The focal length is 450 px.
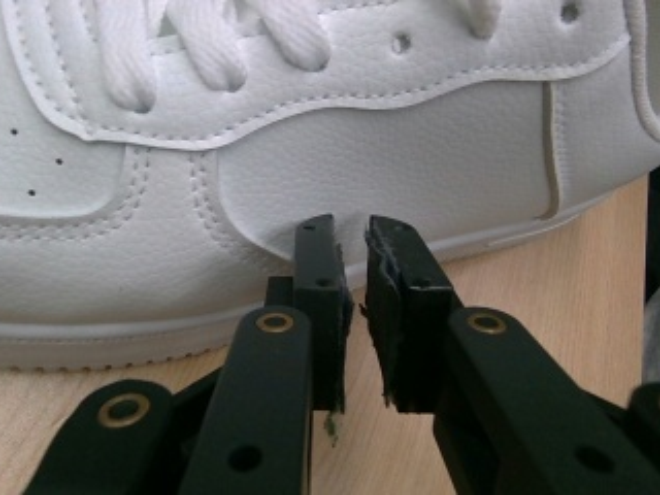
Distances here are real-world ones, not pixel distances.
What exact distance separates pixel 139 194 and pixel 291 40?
1.71 inches

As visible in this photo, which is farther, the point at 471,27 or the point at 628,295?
the point at 628,295

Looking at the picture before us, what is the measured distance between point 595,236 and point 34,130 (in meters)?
0.22

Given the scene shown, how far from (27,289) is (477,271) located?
0.15 m

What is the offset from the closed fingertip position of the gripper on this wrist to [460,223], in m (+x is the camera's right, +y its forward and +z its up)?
(0.036, 0.029, 0.014)

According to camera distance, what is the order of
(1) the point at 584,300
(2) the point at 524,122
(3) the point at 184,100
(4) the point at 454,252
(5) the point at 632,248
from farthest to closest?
(5) the point at 632,248 → (1) the point at 584,300 → (4) the point at 454,252 → (2) the point at 524,122 → (3) the point at 184,100

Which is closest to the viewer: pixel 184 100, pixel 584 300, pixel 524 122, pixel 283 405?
pixel 283 405

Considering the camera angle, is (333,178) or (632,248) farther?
(632,248)

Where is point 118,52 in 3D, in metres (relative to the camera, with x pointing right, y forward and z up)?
(-0.040, 0.081, 0.037)

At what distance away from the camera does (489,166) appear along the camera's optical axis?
0.403 feet

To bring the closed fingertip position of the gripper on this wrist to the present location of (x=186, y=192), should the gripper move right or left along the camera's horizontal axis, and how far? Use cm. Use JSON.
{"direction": "left", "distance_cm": 3.5}

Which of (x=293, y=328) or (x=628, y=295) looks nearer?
(x=293, y=328)

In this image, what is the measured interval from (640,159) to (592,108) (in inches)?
2.12

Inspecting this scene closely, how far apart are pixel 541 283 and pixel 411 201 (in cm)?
10.1

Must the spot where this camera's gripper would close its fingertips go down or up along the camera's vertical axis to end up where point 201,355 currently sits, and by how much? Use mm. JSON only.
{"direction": "down", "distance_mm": 25}

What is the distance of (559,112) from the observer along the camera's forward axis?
0.371 ft

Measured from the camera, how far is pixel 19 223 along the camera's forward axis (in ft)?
0.28

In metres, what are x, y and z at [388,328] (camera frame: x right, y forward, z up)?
(0.011, 0.084, -0.015)

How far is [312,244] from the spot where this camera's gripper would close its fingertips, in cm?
2.4

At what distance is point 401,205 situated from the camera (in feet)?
0.38

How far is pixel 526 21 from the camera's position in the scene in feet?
0.32

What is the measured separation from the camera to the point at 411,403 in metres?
0.08

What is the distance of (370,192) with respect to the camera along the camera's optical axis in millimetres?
108

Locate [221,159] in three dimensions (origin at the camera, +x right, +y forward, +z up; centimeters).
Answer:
(-2.3, 9.4, 1.9)

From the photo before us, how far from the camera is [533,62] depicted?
10.3cm

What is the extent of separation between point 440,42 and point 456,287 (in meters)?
0.10

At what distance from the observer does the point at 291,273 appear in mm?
114
